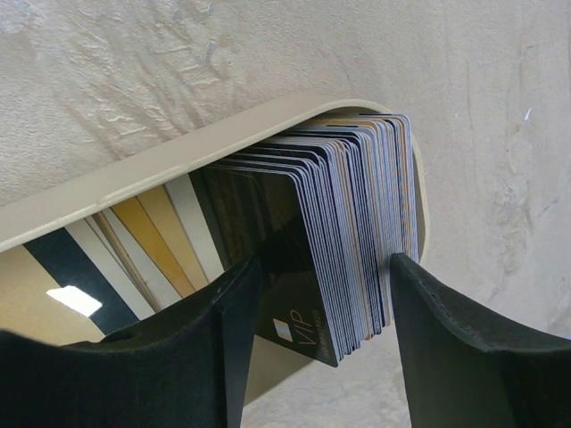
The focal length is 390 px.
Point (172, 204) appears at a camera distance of 15.6 cm.
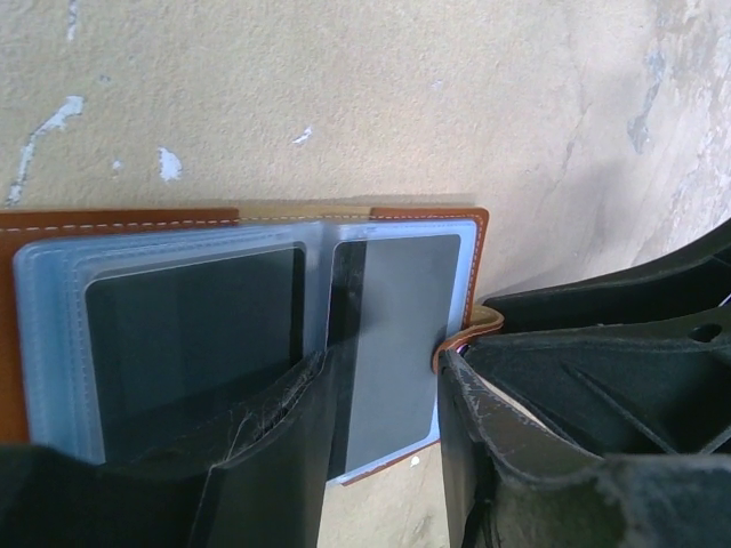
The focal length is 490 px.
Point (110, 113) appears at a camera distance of 10.7 cm.
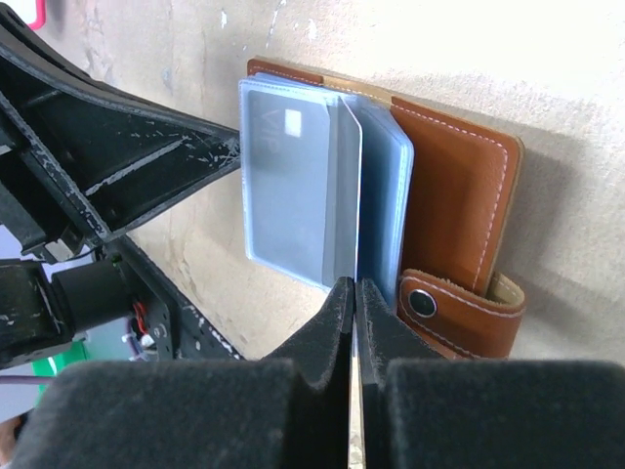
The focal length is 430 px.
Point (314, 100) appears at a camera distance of 17.2 cm.
